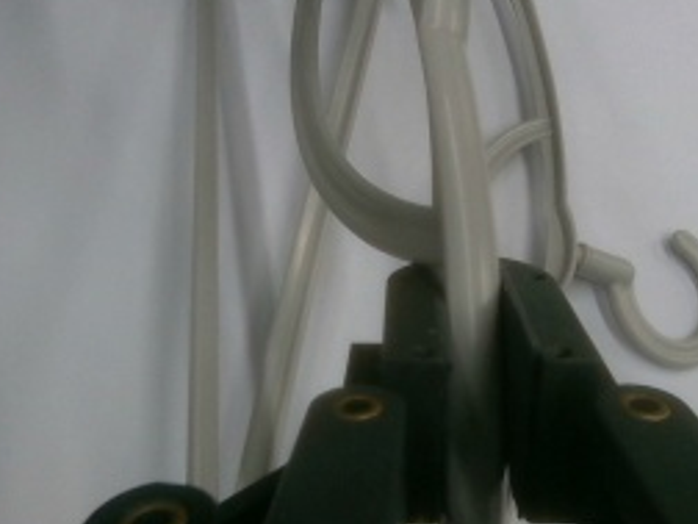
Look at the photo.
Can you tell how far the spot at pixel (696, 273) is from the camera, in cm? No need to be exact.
26 cm.
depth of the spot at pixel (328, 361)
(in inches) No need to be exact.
8 in.
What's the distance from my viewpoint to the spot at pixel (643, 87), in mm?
290 mm.
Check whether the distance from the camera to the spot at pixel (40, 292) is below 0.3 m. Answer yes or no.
Yes.
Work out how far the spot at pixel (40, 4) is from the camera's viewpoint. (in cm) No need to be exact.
23 cm.
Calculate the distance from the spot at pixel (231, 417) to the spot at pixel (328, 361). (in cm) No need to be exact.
4 cm.
